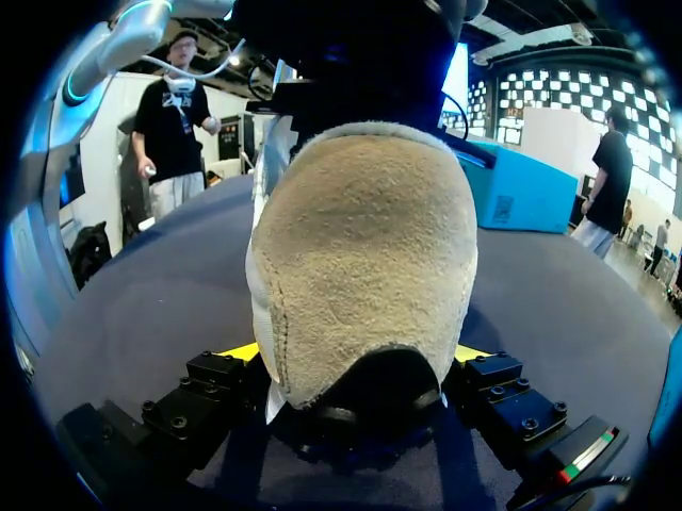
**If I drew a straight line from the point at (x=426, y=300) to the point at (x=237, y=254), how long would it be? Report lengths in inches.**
9.0 in

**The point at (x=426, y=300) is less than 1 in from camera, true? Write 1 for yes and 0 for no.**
0

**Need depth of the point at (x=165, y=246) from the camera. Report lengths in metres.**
0.244 m

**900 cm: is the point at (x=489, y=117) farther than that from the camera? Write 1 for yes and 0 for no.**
0

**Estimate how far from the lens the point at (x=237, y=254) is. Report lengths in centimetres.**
22.9 cm

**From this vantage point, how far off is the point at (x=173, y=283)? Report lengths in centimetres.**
17.6 cm

